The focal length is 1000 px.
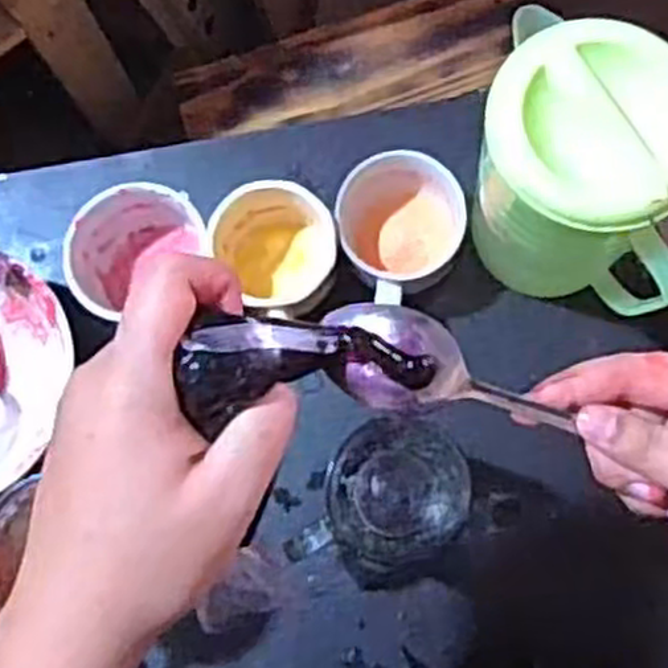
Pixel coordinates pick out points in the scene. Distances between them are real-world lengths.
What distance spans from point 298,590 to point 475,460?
13.3 cm

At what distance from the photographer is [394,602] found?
0.635m

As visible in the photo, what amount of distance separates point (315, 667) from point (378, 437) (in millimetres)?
141

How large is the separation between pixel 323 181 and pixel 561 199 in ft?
0.720

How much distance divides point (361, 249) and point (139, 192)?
0.475 ft

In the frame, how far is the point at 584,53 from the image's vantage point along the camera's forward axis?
0.476 metres

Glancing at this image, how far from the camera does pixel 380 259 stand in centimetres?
64.7

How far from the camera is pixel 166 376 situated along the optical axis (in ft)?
1.050

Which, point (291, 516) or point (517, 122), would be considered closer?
point (517, 122)

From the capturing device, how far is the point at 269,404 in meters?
0.329

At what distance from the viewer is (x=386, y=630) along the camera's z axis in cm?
63.4

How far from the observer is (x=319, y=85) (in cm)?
80.9

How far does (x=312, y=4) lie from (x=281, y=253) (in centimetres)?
42.1

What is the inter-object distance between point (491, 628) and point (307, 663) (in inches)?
4.48

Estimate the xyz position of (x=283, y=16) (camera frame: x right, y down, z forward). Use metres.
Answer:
(-0.049, -0.312, 0.957)

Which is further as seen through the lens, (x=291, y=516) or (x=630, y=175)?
(x=291, y=516)

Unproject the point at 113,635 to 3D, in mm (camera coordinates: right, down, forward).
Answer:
(-66, 90, 320)

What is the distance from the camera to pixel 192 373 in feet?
1.044

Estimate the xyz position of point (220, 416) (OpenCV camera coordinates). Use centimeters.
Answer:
(-3.5, 2.5, 32.6)

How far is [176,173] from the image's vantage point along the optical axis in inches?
26.81
